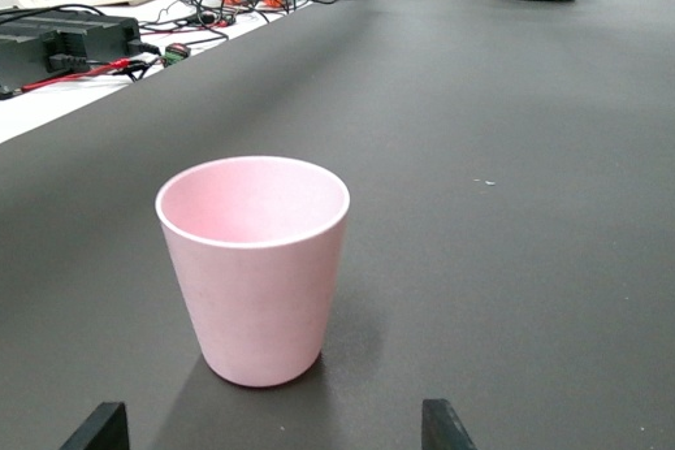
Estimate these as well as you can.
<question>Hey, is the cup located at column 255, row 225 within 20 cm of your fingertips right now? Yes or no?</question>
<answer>Yes.</answer>
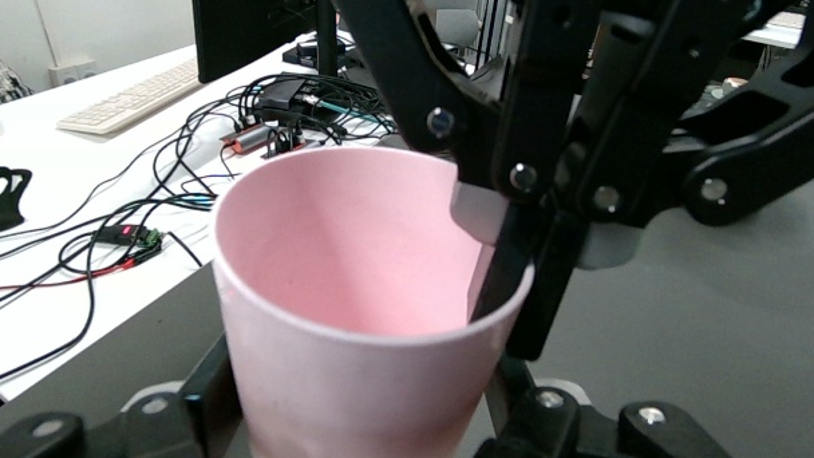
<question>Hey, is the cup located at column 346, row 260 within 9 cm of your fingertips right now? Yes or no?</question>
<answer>Yes.</answer>
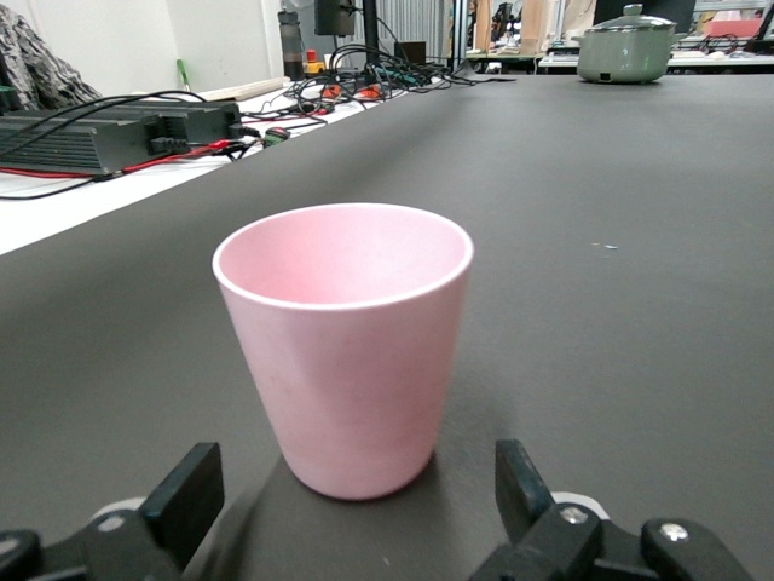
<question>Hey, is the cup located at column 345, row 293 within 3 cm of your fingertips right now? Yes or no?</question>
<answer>No.</answer>
